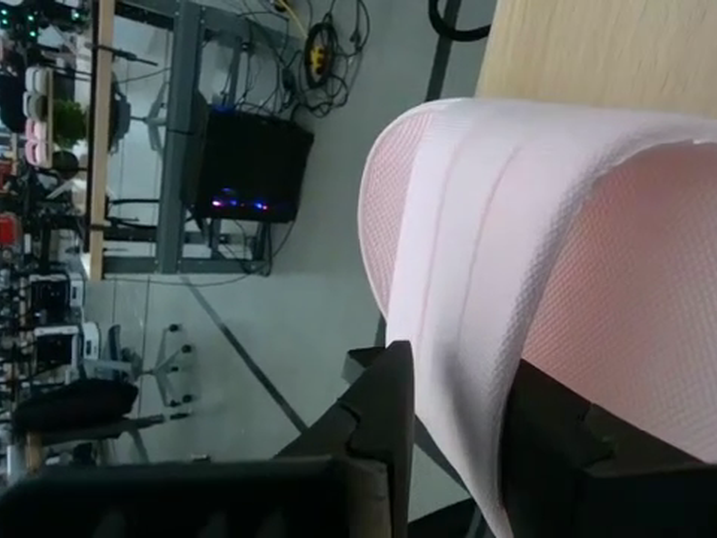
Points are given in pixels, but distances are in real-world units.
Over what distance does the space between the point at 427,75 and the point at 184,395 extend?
309.3 cm

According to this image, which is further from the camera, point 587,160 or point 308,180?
point 308,180

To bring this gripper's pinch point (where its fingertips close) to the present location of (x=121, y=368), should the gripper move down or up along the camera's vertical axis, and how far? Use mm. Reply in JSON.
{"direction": "down", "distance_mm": 684}

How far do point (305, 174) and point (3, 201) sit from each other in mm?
1372

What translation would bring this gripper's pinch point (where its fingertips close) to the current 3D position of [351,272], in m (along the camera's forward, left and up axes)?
(1.927, 0.042, 0.004)

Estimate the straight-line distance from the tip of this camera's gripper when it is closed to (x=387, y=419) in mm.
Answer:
42

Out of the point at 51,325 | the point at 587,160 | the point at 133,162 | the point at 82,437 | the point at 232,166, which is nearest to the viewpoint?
the point at 587,160

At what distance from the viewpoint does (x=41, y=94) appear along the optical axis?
6.809 feet

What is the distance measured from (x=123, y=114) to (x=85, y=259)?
674 millimetres

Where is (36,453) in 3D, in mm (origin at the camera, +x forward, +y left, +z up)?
(3180, 2004, -1156)

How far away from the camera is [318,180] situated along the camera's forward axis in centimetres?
224.0

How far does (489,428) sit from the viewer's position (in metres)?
0.09

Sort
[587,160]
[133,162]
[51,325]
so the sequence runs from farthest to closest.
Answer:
[51,325]
[133,162]
[587,160]

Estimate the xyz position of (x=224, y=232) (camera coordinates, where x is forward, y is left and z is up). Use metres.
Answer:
(2.746, 0.728, 0.202)

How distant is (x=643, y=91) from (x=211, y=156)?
2.17 meters

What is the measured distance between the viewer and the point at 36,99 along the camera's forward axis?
2.07 meters

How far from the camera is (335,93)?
2119 millimetres

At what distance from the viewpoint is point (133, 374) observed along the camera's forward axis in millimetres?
3629

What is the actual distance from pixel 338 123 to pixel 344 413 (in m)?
2.14

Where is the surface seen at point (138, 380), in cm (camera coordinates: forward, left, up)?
(375.9, 163.8, -83.5)

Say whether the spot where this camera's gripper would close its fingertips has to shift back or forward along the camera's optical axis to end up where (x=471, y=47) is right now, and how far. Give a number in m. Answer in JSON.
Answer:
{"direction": "forward", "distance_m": 1.373}

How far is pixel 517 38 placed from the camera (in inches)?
6.56

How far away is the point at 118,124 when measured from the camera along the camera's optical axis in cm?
221.3

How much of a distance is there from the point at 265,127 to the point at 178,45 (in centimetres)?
47.8

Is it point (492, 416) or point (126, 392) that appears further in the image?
point (126, 392)

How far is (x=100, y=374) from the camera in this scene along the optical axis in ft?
11.72
